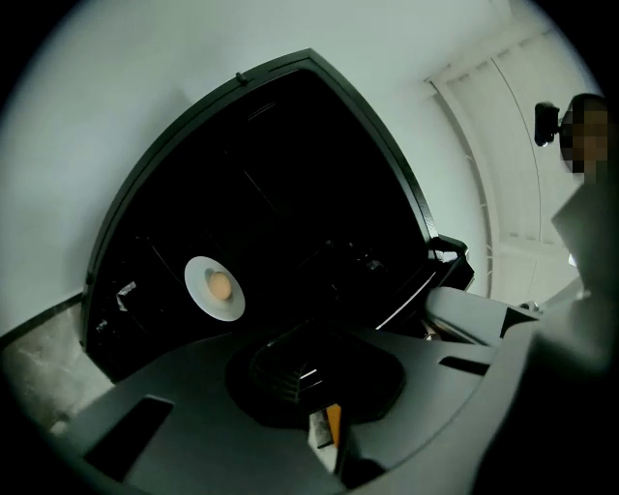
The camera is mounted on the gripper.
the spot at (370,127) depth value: 138 millimetres.
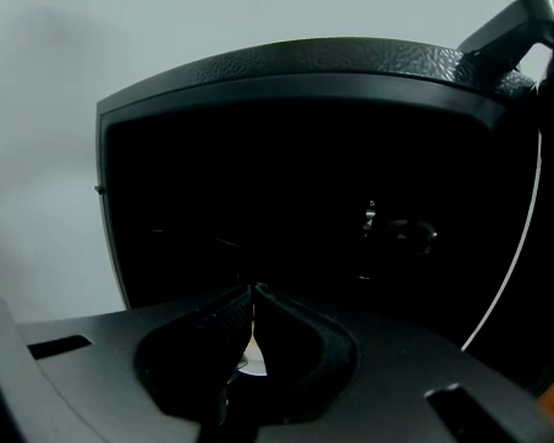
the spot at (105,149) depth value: 143 millimetres.
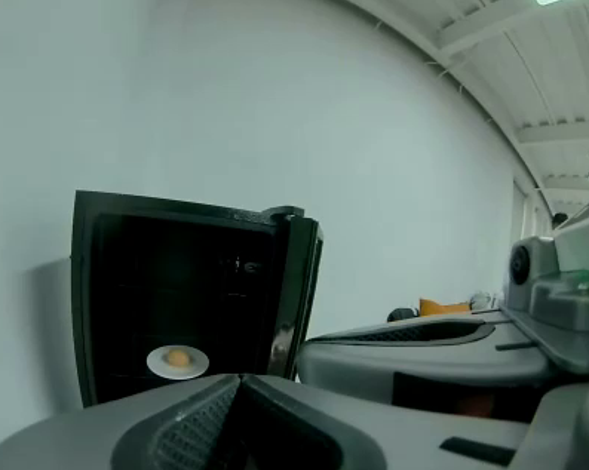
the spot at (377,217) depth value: 1432 millimetres.
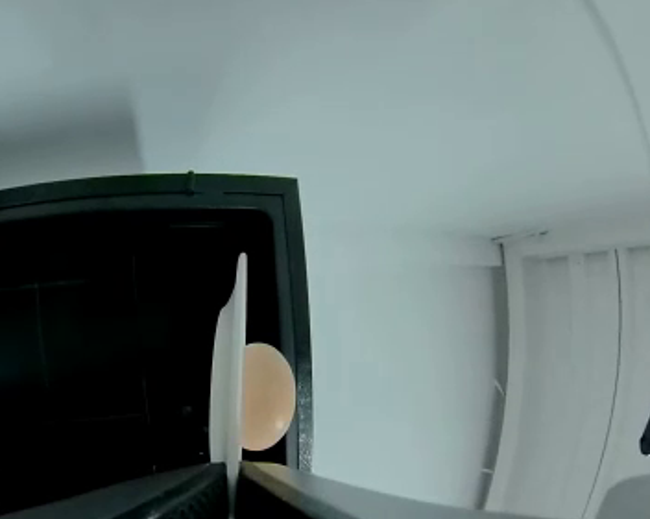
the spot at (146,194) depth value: 226 millimetres.
